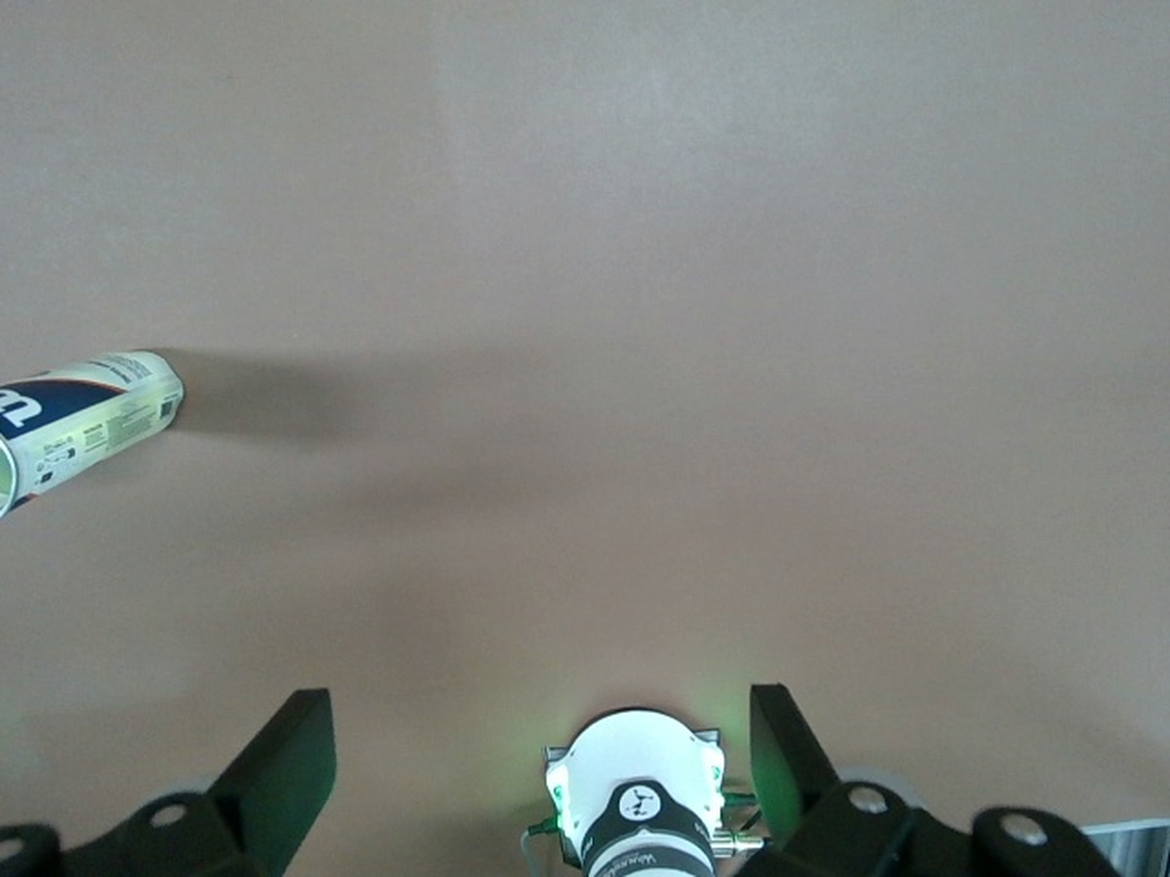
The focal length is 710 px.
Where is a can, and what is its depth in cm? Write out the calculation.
Position in the image: (66, 419)
Endpoints: (48, 371), (97, 461)
Size in pixels = √((97 - 48)² + (461 - 371)²) = 102 px
Physical size ≈ 7.1 cm
Distance = focal length · physical size / size in pixels = 710 · 7.1 / 102 = 49.4 cm
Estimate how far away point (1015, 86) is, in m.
0.56
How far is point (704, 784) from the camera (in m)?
0.69
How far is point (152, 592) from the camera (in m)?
0.67
